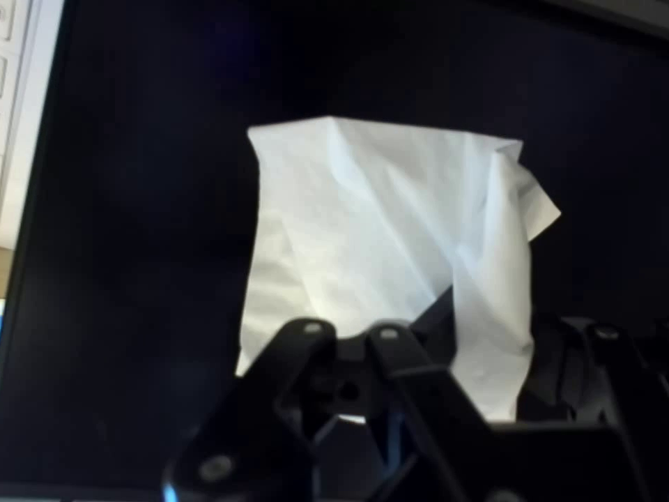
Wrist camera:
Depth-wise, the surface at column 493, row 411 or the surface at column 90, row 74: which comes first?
surface at column 493, row 411
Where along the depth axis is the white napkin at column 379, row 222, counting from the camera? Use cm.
17.2
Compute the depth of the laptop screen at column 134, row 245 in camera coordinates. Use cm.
18.7
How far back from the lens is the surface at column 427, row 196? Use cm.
16.6
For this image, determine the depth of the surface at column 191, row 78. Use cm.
18.9
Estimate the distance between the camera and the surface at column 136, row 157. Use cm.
18.6
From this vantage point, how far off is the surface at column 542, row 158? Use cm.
22.5
